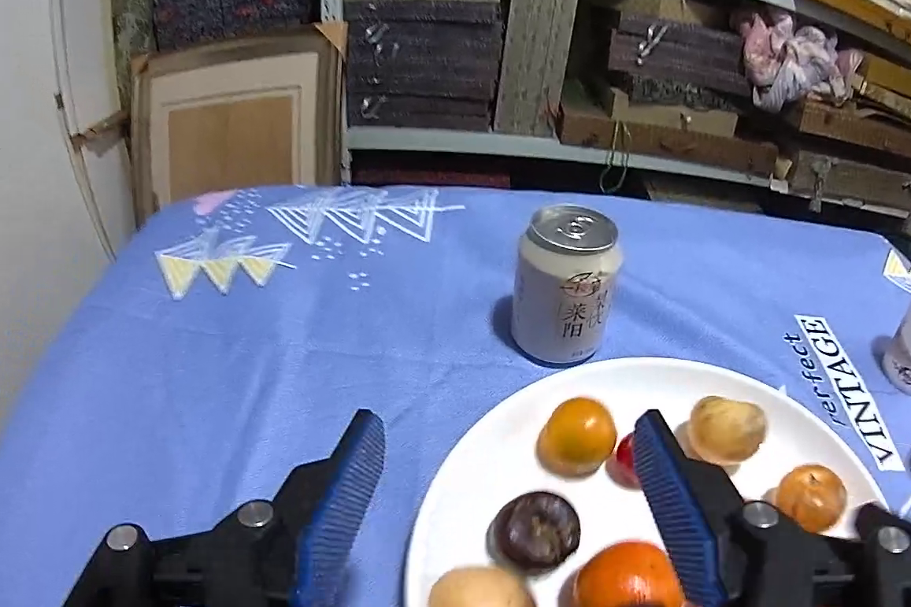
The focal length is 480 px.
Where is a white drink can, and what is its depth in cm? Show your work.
Location: (568, 247)
Endpoints: (515, 279), (613, 289)
Size in pixels = sqrt((613 - 515)^2 + (289 - 279)^2) = 99 px
True size ≈ 6.0 cm
Depth = focal length * true size / size in pixels = 480 * 6.0 / 99 = 29.1 cm
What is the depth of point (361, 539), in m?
0.213
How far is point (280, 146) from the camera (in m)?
1.058
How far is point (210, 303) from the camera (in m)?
0.332
